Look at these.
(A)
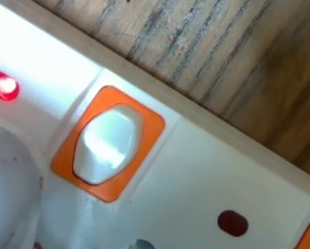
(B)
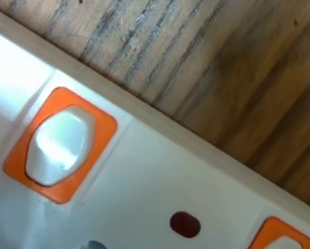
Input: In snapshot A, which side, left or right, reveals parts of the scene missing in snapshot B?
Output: left
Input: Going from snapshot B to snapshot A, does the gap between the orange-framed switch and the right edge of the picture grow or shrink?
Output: shrink
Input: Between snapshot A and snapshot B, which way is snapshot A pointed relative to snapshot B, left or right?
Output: left
